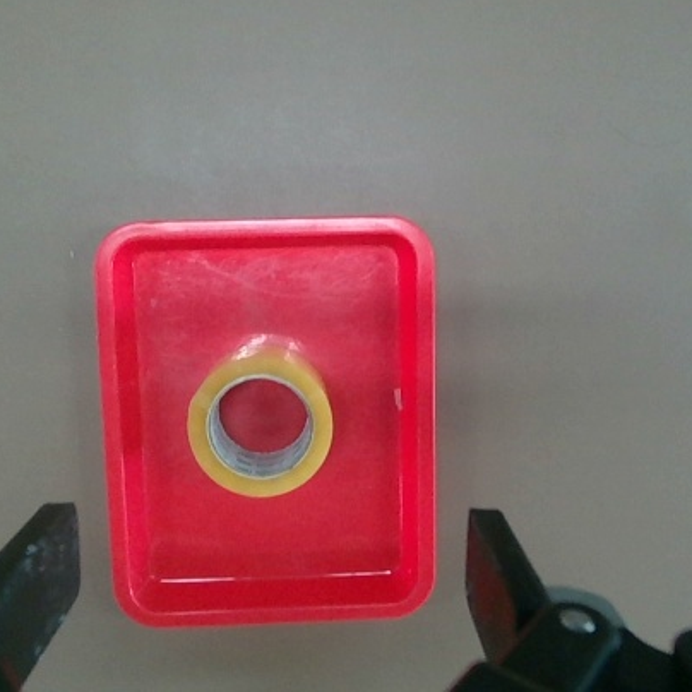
How far is the plain red tray at x=340, y=547 from where the fingertips are in centimeters? Roughly is fine. Return JSON.
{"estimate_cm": 44}
Estimate the left/right move needed to align the gripper with the tape at x=252, y=473. Use centimeters. Roughly is fine. Return JSON. Positive means left.
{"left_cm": 4}
How far in front of the tool tip does the tape at x=252, y=473 sit along the tool axis, ignoring sideways offset in centimeters? Roughly is fine. Return JSON.
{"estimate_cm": 34}
